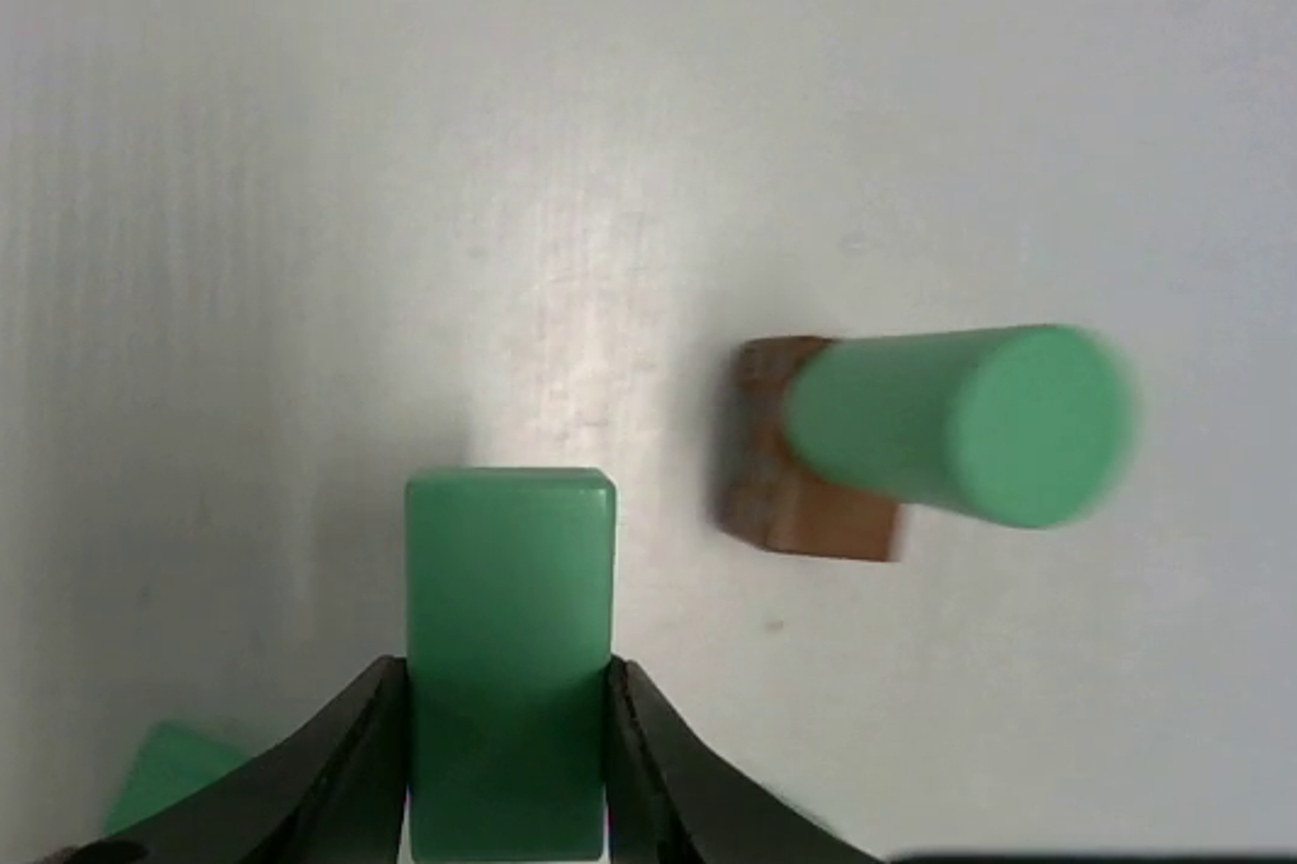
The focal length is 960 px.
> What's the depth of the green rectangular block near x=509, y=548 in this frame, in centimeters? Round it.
Around 14 cm.
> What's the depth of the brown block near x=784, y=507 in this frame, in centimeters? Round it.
Around 20 cm.
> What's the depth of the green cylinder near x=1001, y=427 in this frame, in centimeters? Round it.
Around 14 cm.
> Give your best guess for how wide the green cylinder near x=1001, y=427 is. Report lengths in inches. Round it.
Maybe 1 in.
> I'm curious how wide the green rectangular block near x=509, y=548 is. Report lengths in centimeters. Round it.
It measures about 3 cm.
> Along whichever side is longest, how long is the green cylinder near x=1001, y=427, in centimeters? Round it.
Looks like 6 cm.
